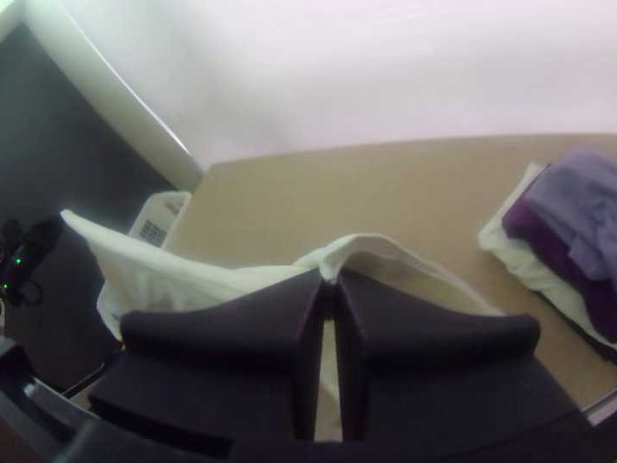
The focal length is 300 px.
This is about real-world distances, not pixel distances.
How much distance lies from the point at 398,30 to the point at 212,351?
61.6 cm

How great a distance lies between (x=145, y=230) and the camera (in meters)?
1.15

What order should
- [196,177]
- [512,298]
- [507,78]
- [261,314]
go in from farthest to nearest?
[196,177]
[507,78]
[512,298]
[261,314]

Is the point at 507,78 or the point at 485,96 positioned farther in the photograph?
the point at 485,96

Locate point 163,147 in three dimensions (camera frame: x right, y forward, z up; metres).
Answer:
(-0.748, 1.325, 0.406)

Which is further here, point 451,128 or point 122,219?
point 122,219

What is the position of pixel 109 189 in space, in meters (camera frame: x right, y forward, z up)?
(-1.182, 1.436, 0.203)

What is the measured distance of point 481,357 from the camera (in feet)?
0.12

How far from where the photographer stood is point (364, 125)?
0.73 metres

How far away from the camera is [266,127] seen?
0.89 metres

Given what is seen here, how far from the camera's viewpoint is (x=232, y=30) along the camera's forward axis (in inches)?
23.20

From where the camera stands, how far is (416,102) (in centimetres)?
59.9

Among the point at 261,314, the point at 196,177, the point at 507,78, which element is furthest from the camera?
the point at 196,177

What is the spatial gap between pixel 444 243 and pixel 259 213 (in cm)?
43.0

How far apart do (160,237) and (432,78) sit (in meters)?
1.21

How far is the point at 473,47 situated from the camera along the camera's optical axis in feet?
1.38

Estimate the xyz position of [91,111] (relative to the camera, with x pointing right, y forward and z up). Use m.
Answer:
(-1.293, 1.265, 0.637)

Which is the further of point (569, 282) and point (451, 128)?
point (451, 128)

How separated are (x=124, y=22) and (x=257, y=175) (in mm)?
704

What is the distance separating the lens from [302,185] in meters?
0.67

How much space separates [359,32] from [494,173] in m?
0.39

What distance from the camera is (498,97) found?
487 millimetres

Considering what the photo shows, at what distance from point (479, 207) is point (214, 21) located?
0.73m
